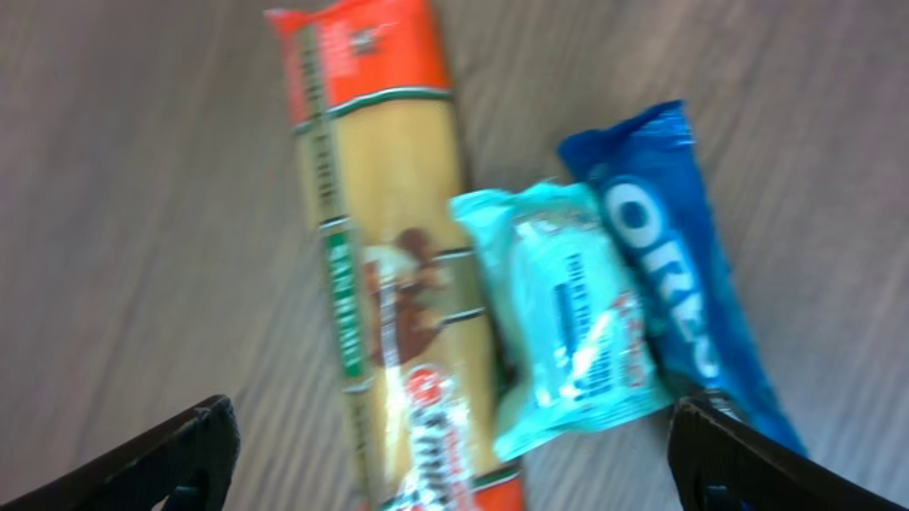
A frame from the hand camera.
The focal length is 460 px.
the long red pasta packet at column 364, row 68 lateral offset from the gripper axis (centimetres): left: 4.1
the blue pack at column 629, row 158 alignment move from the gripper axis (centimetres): right: 7.7 and up: 2.6
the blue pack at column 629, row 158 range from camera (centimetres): 19.8
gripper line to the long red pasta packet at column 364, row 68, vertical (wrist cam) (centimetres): up: 6.0
